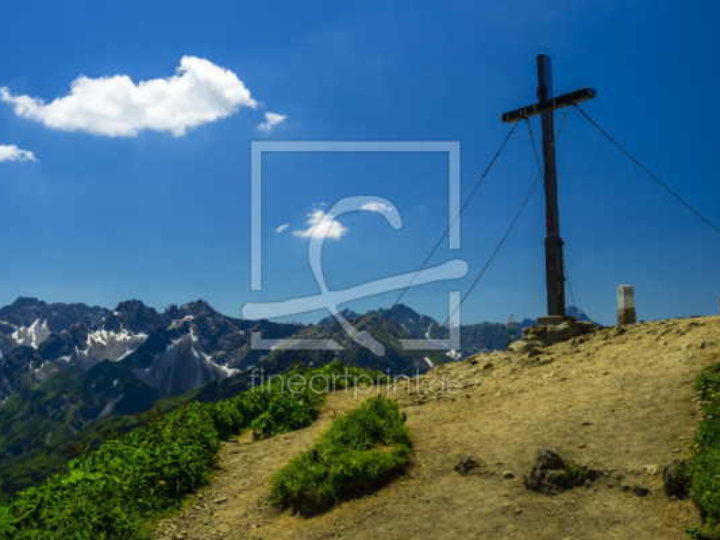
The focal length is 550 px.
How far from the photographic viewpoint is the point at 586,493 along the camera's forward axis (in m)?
8.21

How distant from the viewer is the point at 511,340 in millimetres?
18653

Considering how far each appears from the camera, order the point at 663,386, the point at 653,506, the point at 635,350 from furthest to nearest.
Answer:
1. the point at 635,350
2. the point at 663,386
3. the point at 653,506

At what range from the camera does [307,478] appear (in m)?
9.80

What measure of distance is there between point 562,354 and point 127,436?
11.7 metres

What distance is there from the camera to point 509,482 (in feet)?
29.5

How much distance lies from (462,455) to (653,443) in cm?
321

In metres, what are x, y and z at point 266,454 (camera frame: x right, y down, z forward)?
(-2.25, 4.46, 13.30)

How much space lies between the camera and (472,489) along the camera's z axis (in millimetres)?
9029

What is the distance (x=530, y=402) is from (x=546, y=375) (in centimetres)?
184

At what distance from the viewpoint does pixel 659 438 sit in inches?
358

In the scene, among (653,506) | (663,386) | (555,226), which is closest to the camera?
(653,506)

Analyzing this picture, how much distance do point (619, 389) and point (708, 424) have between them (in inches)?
107

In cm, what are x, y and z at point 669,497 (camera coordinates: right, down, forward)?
(425, 314, 762)

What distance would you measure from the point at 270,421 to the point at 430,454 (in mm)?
6279

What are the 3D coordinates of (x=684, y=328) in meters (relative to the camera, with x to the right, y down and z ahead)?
(8.20, 1.50, 14.03)

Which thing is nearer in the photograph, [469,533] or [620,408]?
[469,533]

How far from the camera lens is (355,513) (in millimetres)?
9028

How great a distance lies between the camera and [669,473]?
25.4ft

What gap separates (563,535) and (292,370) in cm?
1497

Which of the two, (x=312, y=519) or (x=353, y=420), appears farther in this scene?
(x=353, y=420)

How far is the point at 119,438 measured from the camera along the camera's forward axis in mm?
14185

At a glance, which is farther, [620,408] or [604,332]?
[604,332]
